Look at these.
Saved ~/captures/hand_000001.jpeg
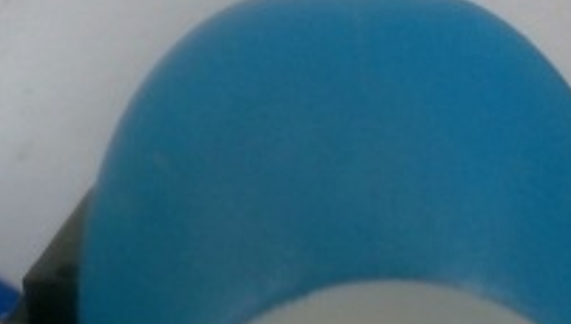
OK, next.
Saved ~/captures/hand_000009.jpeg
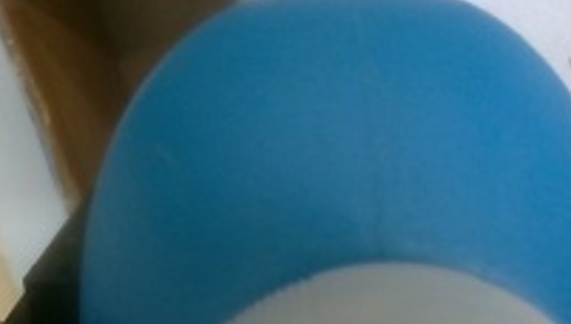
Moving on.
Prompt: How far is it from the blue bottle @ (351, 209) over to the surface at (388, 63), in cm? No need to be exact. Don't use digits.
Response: Two centimetres

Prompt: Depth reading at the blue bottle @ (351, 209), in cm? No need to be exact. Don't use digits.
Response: Eight centimetres

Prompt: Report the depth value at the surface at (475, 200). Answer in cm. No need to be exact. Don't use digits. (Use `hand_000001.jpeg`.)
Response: Eight centimetres

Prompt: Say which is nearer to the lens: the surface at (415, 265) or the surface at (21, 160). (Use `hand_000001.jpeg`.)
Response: The surface at (415, 265)

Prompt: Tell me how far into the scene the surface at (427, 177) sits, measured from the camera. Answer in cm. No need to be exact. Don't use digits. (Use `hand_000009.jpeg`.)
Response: Eight centimetres

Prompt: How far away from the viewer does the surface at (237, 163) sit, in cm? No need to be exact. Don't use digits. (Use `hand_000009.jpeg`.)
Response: Eight centimetres

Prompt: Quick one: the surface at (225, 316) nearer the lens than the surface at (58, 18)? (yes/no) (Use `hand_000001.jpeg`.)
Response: Yes

